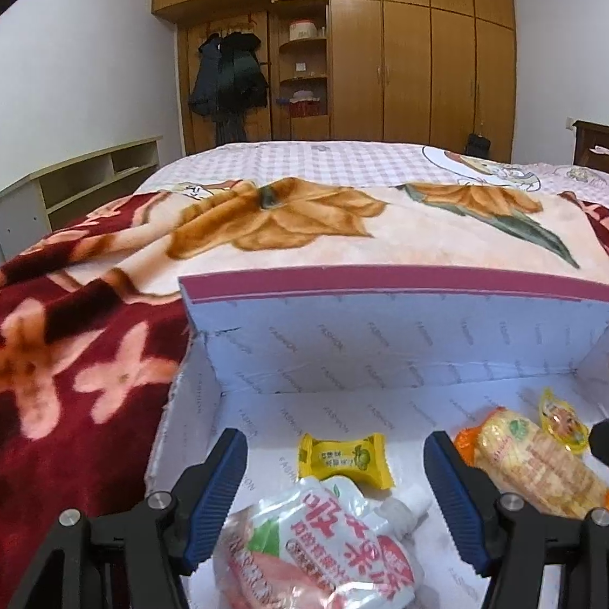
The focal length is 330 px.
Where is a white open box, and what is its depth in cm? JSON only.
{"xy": [389, 325], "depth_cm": 17.9}
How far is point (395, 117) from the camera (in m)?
2.142
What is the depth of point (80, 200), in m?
1.021
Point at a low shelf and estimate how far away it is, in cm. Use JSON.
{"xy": [72, 191], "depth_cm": 99.1}
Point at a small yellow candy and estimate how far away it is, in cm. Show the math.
Location: (343, 458)
Endpoints: (297, 462), (387, 462)
Apparent span = 387 - 297 = 90 px
Real span ≈ 4.6 cm
Depth = focal length · real span / apparent span = 330 · 4.6 / 90 = 16.9 cm
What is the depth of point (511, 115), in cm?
203.7
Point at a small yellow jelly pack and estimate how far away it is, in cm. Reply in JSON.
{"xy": [563, 419], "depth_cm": 16.5}
